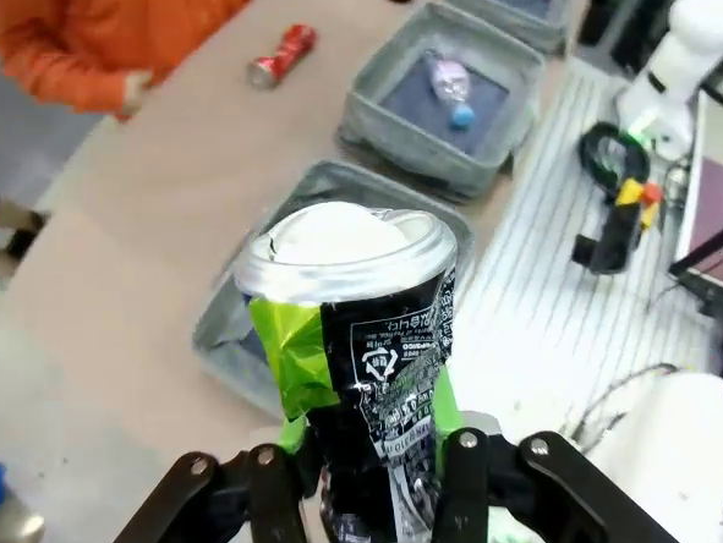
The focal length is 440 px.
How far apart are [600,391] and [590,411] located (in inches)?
1.56

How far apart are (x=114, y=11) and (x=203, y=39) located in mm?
191

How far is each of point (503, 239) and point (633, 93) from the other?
1.556 feet

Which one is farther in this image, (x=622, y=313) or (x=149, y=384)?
(x=622, y=313)

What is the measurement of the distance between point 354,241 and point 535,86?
2.011 feet

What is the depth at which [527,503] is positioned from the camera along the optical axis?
97mm

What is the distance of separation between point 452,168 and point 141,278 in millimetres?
428

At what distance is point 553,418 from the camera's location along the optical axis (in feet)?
2.061

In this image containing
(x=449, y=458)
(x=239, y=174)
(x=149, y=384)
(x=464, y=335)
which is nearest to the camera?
(x=449, y=458)

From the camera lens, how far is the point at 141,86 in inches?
27.00

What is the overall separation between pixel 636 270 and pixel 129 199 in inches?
34.81

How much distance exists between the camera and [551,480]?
0.290 ft

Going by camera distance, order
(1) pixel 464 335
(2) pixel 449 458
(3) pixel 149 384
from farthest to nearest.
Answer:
(1) pixel 464 335, (3) pixel 149 384, (2) pixel 449 458

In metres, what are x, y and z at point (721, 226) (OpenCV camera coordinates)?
(0.733, -0.094, 0.689)

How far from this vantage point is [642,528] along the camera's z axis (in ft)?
0.219

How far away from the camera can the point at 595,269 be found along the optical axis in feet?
2.140

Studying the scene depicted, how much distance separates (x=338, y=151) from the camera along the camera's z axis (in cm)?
62.1

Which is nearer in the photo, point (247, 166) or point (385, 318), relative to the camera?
point (385, 318)

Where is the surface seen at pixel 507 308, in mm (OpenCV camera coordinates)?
(237, 60, 696)

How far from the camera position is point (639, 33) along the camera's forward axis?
5.203ft

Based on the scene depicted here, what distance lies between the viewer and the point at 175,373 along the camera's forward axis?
502mm

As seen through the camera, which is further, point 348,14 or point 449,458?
point 348,14

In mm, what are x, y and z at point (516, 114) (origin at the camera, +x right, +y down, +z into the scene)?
(222, -225, 581)
